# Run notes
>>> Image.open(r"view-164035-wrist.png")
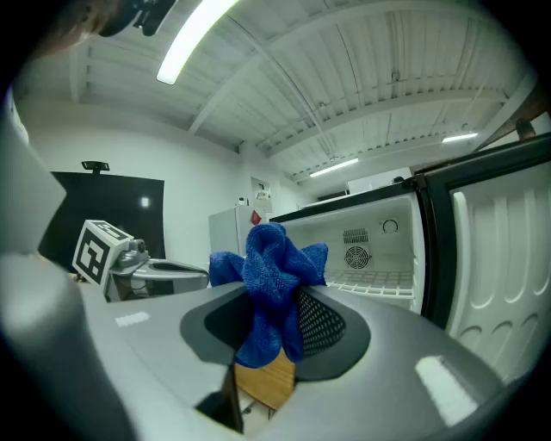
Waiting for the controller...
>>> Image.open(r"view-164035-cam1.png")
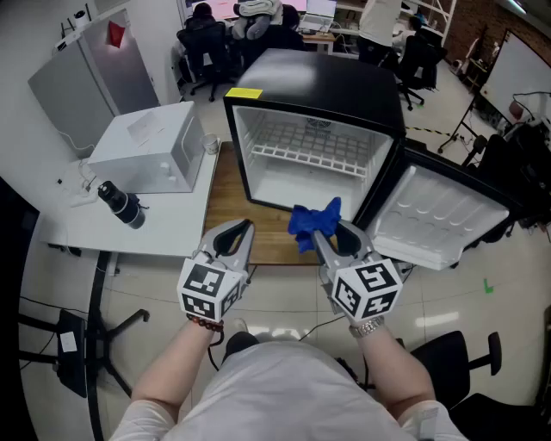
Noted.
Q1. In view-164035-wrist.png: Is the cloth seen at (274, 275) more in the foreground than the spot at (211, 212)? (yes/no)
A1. yes

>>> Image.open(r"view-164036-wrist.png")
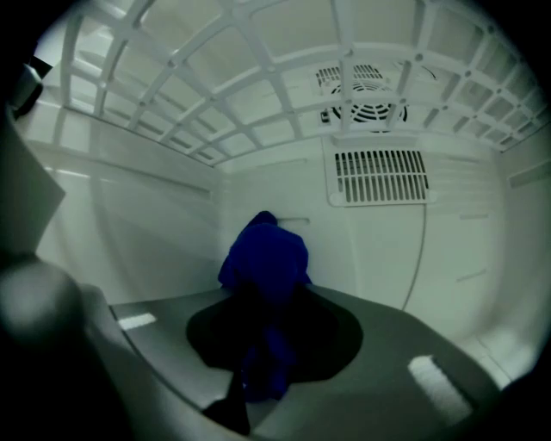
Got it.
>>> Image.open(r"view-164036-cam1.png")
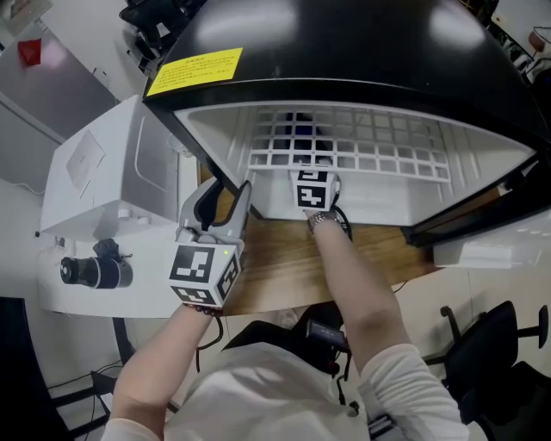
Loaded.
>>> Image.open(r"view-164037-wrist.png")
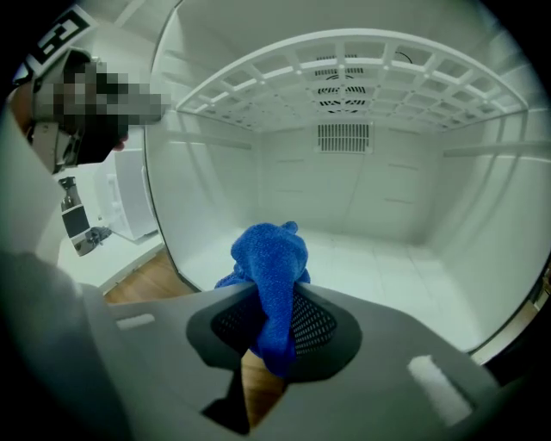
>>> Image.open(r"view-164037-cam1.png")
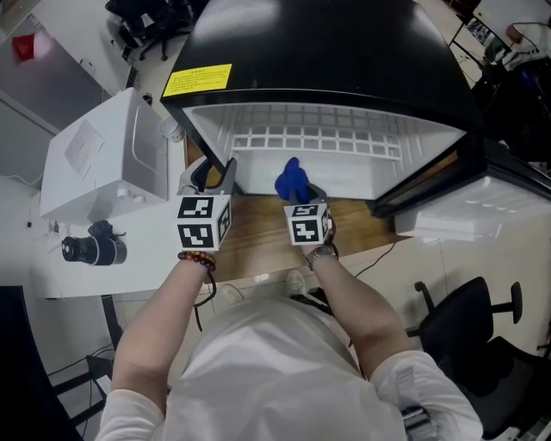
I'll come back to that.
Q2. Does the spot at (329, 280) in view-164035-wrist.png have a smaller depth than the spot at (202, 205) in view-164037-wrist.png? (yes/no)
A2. no

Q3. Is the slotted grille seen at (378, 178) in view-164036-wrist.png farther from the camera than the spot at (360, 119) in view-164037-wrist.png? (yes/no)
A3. no

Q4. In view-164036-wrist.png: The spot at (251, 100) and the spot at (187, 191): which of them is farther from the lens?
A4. spot at (251, 100)

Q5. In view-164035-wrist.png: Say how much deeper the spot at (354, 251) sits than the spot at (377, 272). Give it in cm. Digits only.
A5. 7.9

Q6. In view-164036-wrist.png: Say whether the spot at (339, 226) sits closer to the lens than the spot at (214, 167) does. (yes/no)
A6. yes

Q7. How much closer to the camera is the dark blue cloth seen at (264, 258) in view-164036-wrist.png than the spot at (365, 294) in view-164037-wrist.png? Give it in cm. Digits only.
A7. 2.3

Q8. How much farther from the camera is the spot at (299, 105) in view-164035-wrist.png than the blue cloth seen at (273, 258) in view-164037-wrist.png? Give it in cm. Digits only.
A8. 143.4

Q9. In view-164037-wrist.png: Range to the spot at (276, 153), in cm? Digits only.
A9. 25.3

